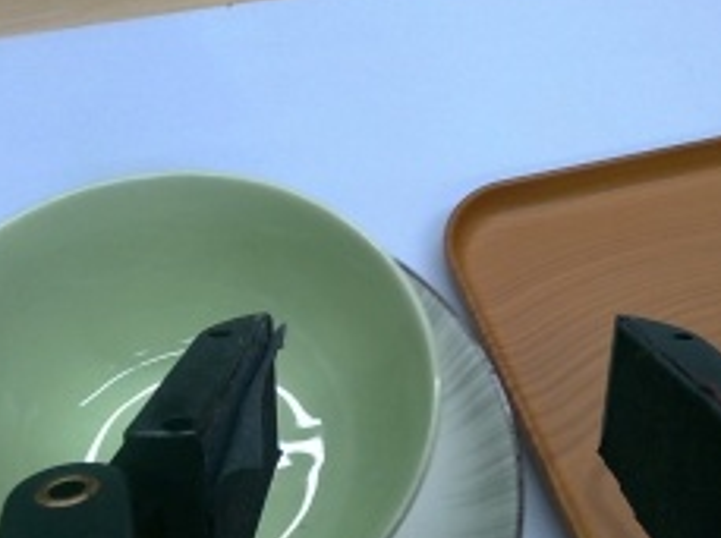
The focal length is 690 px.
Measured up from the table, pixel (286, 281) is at 48 mm.
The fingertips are 104 mm off the table.
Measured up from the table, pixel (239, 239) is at 57 mm.
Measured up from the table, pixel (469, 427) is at 20 mm.
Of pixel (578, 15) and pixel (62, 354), pixel (578, 15) is lower.
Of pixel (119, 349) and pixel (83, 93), pixel (83, 93) is lower.
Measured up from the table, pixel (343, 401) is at 27 mm.
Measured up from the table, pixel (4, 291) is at 59 mm.
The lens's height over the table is 203 mm.
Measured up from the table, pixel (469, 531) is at 20 mm.
